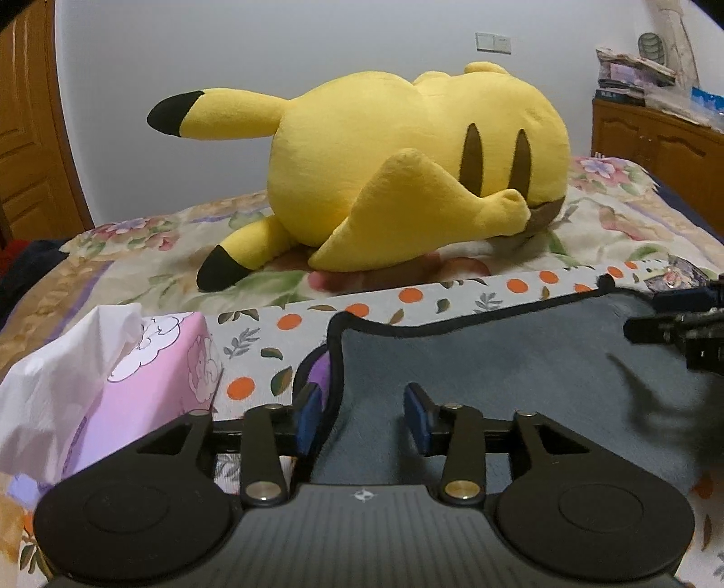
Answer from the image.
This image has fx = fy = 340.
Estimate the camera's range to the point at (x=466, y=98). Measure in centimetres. 31.7 cm
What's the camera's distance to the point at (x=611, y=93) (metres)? 1.034 m
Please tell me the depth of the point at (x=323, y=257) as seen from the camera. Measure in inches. 13.2 in
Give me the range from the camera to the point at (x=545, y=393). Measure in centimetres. 17.4 cm
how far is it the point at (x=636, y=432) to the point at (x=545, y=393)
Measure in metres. 0.065 m
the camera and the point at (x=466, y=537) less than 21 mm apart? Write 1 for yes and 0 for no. 0
